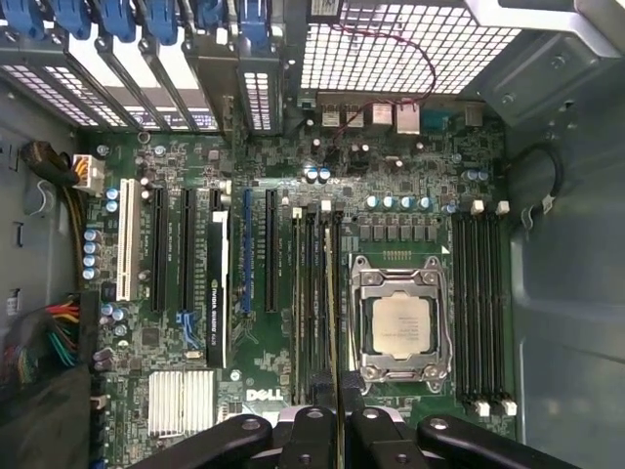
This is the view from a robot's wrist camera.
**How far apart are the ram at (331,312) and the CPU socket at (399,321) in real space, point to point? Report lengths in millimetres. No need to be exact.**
About 51 millimetres, straight-line.

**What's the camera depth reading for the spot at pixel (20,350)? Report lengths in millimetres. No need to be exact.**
It's roughly 204 millimetres from the lens.

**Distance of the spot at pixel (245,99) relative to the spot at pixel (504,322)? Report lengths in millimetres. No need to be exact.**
roughly 249 millimetres

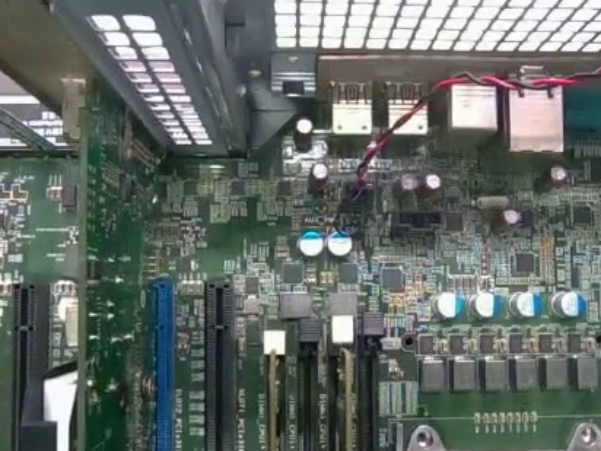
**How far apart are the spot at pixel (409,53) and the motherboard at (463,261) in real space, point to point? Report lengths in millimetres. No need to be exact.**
About 72 millimetres, straight-line.

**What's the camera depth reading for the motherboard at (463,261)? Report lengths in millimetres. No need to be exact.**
It's roughly 195 millimetres from the lens.

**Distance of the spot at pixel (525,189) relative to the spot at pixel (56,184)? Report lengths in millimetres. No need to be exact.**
roughly 161 millimetres

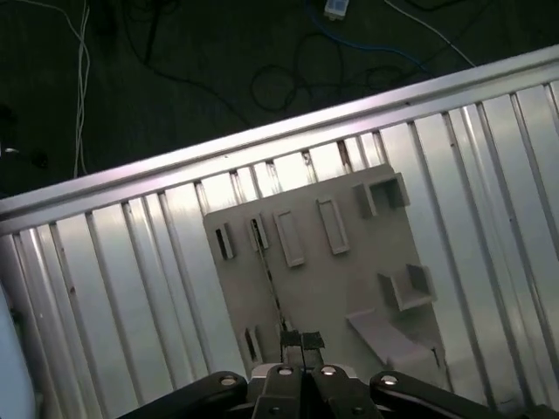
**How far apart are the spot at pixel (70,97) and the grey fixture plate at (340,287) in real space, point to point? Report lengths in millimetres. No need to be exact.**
About 1264 millimetres, straight-line.

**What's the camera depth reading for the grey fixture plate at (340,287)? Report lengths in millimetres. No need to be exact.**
It's roughly 359 millimetres from the lens.

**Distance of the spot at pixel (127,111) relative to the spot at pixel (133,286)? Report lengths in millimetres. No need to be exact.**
roughly 1018 millimetres

